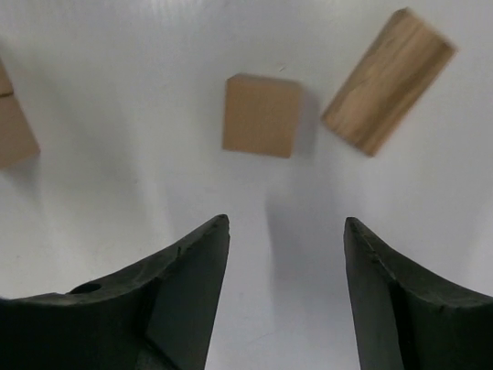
**Question:** Using the cube at x=262, y=115 as the anchor, say whether the longer block at x=389, y=83 is right or left of it in the image.
Options: right | left
**Answer:** right

**Question:** With the gripper fingers opening to 7 cm, is the longer block at x=389, y=83 narrow enough to fit between them?
Options: No | Yes
**Answer:** Yes

